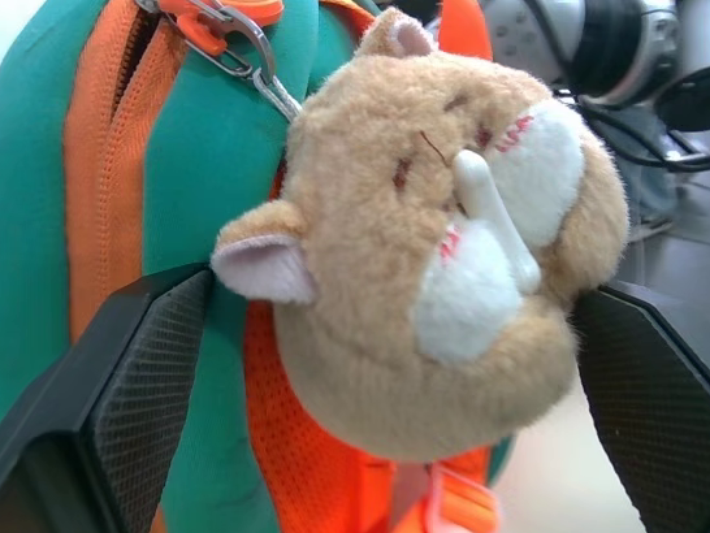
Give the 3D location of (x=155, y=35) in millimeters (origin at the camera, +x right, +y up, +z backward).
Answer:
(-41, 48, -103)

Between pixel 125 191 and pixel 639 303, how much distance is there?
9.4 cm

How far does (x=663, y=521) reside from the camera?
7.2cm

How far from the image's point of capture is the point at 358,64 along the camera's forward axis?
0.095m

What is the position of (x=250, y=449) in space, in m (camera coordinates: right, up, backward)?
(-0.023, -0.039, -0.111)

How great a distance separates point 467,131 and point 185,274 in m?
0.055

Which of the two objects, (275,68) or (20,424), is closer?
(20,424)

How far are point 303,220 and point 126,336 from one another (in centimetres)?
3.4

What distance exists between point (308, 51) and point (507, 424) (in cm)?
8.3

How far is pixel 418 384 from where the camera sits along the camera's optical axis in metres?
0.082

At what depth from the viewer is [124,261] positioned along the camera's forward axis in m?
0.098

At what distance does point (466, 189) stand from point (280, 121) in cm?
4.0

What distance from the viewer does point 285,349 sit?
9.3 centimetres

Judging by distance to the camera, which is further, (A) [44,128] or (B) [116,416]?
(A) [44,128]

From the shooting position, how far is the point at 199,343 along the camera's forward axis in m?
0.093

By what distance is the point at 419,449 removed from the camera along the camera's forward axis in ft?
0.289

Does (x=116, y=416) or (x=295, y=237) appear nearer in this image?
(x=116, y=416)

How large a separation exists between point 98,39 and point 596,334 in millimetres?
114

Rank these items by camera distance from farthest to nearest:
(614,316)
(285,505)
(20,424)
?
(285,505) > (614,316) > (20,424)

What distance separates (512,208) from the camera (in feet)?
0.288

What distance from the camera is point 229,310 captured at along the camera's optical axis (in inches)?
3.83

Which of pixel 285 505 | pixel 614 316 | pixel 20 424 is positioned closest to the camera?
pixel 20 424

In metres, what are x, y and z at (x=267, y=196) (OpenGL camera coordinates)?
(-0.017, 0.014, -0.100)
